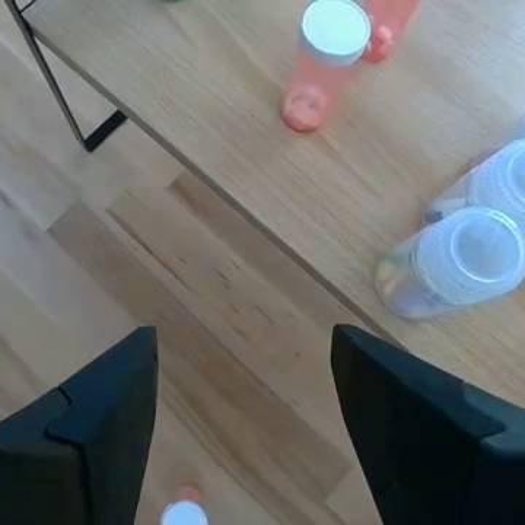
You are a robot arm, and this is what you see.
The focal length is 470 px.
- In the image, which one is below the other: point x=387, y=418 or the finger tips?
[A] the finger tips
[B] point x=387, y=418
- B
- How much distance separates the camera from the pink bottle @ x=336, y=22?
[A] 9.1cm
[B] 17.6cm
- B
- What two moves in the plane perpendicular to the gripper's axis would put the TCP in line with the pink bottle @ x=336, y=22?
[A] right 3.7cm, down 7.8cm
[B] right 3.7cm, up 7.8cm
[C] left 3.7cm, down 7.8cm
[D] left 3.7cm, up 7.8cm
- B
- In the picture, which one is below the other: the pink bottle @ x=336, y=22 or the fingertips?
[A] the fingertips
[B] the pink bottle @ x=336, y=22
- A
